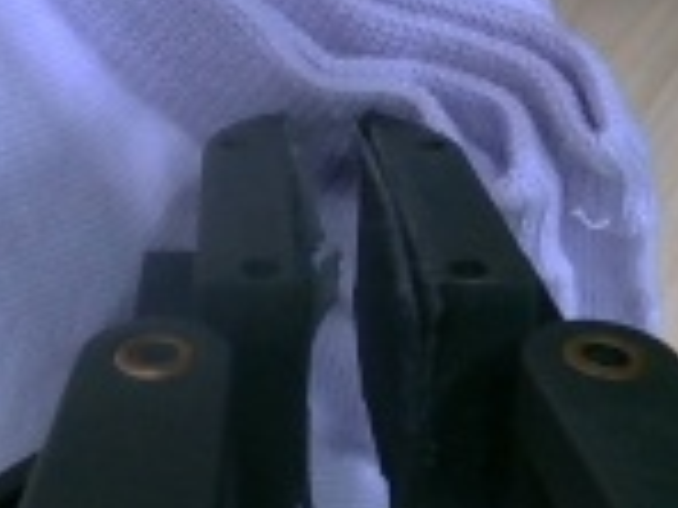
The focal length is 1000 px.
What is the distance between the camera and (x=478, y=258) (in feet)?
0.254

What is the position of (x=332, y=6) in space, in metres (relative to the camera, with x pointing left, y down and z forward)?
(0.001, -0.023, 0.092)

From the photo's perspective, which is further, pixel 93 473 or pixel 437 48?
pixel 437 48

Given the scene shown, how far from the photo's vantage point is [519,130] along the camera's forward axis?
9.7cm

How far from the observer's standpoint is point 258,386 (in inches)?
3.02

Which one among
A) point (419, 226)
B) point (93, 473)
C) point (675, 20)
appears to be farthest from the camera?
point (675, 20)

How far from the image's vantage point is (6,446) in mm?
91

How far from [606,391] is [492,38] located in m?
0.040

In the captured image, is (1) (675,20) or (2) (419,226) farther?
(1) (675,20)

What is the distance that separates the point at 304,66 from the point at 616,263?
0.124ft

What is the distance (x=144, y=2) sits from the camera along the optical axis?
0.092 meters

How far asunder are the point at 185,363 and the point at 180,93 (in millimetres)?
36

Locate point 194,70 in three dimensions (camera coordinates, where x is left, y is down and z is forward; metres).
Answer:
(0.014, -0.018, 0.094)

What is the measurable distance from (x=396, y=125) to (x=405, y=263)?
0.020m

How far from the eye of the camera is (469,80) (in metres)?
0.096

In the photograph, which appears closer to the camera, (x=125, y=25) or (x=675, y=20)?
(x=125, y=25)

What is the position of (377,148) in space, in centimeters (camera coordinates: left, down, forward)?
(-0.3, -1.0, 9.1)

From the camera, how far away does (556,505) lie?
0.221 ft

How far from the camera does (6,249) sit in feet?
0.287

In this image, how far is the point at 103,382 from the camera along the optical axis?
0.066 meters

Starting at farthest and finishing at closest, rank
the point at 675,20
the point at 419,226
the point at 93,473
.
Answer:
the point at 675,20 → the point at 419,226 → the point at 93,473

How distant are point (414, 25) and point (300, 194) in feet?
0.068

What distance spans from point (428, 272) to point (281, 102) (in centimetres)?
2.8
